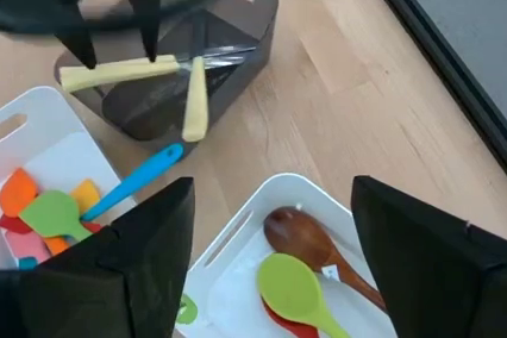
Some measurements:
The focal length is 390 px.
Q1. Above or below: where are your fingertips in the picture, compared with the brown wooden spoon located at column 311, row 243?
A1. above

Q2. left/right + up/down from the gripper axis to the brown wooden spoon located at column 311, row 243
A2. 5.2 cm to the right, 14.6 cm down

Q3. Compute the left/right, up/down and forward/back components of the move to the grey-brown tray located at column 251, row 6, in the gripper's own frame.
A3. 0.6 cm to the right, 3.3 cm up, 32.8 cm forward

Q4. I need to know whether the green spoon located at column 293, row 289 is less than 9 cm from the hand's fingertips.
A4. no

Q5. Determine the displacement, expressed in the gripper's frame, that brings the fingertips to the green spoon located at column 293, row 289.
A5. 3.5 cm to the right, 16.8 cm down, 14.0 cm forward

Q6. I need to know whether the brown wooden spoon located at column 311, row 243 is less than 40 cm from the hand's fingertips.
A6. yes

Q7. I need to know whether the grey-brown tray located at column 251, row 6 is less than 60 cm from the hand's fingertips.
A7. yes

